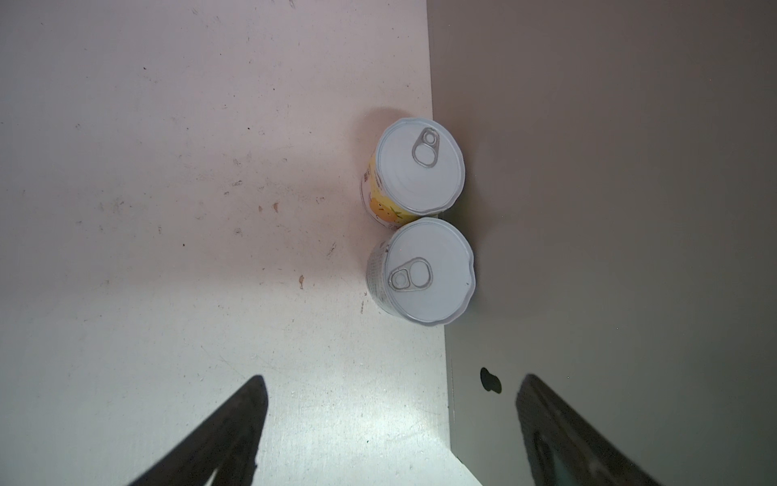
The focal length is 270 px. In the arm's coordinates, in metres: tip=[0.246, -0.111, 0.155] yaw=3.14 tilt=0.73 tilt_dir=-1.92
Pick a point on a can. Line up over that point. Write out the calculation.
Can: pixel (414, 176)
Going straight down, the gripper lands at: (337, 340)
Gap right in the image ≈ 0.047 m
Gap up in the image ≈ 0.117 m
Image right, in the arm's axes = (cos(yaw), sin(yaw)) = (cos(3.14), sin(3.14)) = (-1.000, 0.002)
Image up, in the arm's axes = (-sin(yaw), cos(yaw)) = (-0.002, -1.000)
Move = gap right × image right + gap up × image up = 0.047 × (-1.000, 0.002) + 0.117 × (-0.002, -1.000) = (-0.047, -0.117) m
New position = tip + move = (0.246, -0.111) + (-0.047, -0.117) = (0.199, -0.228) m
Length of the move = √((-0.047)² + (-0.117)²) = 0.126 m
Lined up before the move (within 0.02 m)? 0.126 ≥ 0.02, so no
